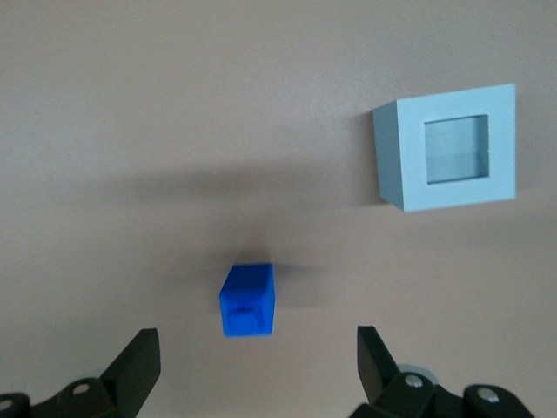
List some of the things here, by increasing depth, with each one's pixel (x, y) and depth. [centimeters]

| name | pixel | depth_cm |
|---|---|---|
| blue block | [457, 148] | 27.6 |
| blue block | [247, 293] | 30.3 |

